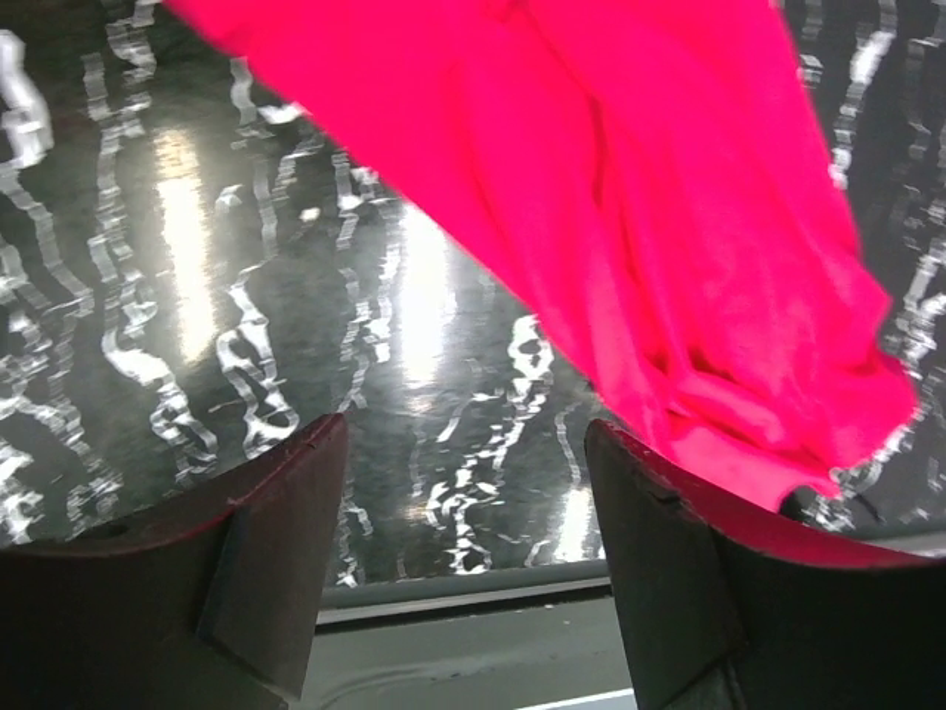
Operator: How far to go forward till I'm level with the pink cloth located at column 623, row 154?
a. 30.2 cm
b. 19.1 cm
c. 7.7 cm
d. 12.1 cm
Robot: b
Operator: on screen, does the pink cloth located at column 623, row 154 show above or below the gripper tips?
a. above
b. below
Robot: a
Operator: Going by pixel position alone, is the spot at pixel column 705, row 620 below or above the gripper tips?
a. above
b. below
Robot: b
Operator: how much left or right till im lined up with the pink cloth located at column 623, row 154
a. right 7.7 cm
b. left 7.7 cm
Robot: a
